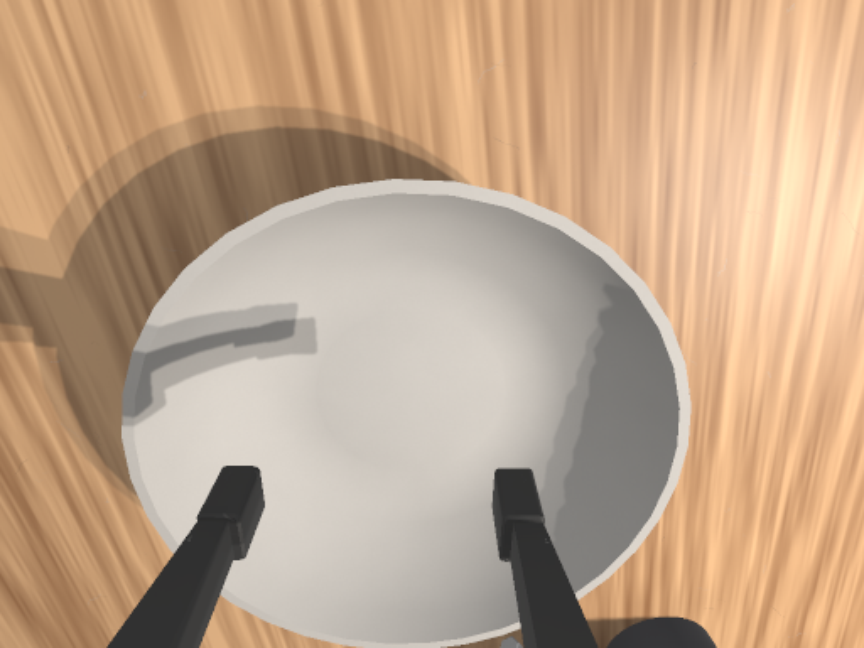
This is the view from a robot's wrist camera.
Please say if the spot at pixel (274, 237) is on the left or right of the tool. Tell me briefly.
For the spot at pixel (274, 237), it's left.

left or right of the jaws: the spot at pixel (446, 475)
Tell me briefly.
From what I can see, right.

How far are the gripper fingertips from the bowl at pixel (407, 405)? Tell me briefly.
6.6cm, roughly.

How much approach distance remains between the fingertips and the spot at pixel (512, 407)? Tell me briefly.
About 6.4cm, forward only.

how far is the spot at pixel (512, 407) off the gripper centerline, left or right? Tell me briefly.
Maybe 3.8cm to the right.

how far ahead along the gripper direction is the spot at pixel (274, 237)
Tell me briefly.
3.5cm forward.

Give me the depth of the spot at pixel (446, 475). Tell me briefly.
Maybe 19.5cm.

